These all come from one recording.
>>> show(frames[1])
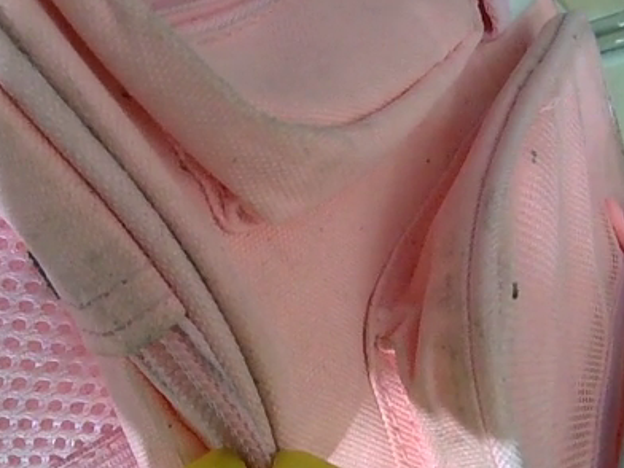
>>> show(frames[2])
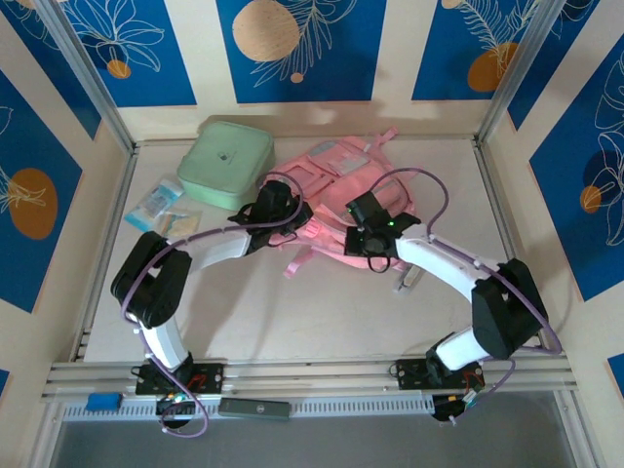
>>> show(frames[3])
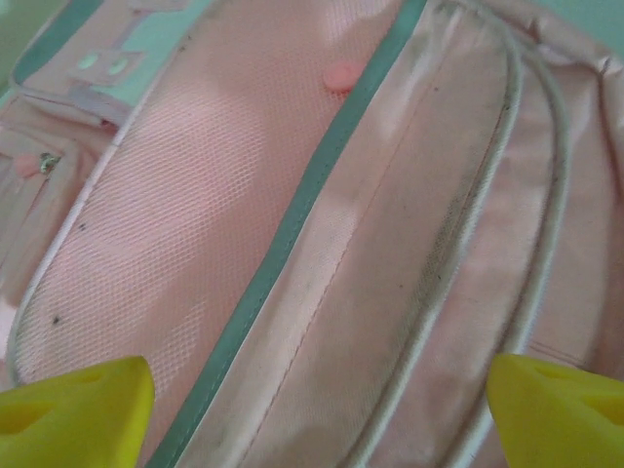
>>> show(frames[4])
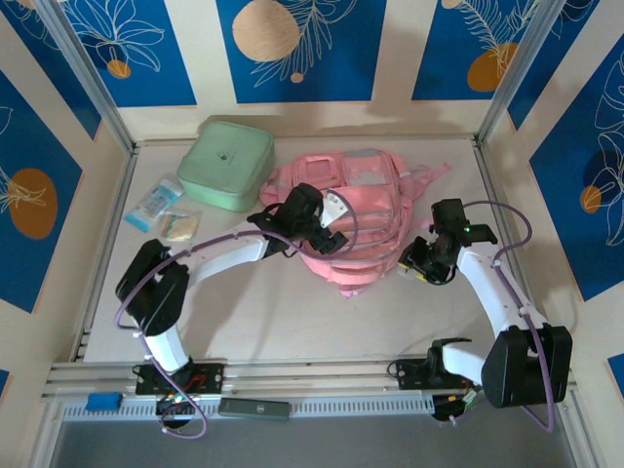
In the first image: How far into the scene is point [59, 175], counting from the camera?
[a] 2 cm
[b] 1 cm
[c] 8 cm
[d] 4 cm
c
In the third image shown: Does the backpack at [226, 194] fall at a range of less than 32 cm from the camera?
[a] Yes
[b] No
a
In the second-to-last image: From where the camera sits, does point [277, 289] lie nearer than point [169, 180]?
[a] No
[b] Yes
b
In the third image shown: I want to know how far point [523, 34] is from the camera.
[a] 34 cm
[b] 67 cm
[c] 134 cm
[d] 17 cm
d
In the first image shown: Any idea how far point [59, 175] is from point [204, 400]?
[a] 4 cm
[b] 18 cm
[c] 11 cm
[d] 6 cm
a
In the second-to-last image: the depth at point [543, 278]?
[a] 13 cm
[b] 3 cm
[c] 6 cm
a
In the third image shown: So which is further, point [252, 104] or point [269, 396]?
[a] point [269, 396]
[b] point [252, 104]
b
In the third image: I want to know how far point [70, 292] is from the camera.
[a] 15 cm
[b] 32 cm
a
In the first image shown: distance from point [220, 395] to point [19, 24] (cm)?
6 cm
